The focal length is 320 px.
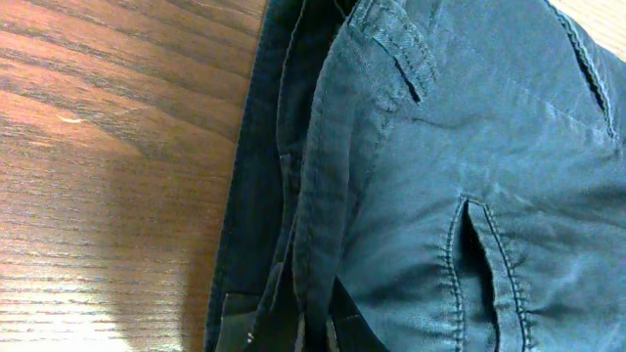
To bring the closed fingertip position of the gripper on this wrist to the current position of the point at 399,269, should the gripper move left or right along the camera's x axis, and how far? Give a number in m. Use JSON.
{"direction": "right", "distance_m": 0.045}

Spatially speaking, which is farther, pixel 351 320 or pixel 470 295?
pixel 470 295

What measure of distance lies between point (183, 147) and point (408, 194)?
112 millimetres

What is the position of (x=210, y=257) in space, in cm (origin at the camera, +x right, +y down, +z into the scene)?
(-4.3, 3.4, 13.1)

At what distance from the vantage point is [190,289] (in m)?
0.128

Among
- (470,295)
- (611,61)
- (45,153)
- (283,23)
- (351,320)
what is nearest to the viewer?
(351,320)

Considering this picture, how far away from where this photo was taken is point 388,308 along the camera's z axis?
16.0 centimetres

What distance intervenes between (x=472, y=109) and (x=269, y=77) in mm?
123

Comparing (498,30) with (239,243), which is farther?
(498,30)

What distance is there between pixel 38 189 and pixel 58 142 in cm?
1.8

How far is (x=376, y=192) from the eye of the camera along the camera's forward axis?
16.0 cm

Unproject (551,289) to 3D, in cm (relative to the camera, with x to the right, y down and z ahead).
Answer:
(15.3, 7.4, 20.4)

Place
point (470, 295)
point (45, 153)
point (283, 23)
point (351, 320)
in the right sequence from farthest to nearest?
point (470, 295)
point (283, 23)
point (45, 153)
point (351, 320)

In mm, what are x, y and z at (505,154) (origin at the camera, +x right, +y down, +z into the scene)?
(119, -14, 198)

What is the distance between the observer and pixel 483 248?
0.611 ft

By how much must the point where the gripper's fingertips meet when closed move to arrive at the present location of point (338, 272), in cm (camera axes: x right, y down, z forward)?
(1.2, 1.2, 5.5)

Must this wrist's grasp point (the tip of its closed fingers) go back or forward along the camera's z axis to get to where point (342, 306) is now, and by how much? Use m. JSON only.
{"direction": "back", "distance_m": 0.026}

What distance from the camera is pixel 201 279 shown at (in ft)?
0.424

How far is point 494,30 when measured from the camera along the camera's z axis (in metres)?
0.194

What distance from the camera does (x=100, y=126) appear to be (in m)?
0.118

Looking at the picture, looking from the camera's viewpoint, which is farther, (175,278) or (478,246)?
(478,246)

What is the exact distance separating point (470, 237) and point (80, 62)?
0.205 meters

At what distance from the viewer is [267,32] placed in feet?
0.470

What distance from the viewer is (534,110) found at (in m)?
0.209

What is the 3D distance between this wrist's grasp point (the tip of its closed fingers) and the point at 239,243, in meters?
0.049

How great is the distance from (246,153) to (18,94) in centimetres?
8.1

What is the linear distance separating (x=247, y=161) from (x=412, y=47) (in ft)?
0.354
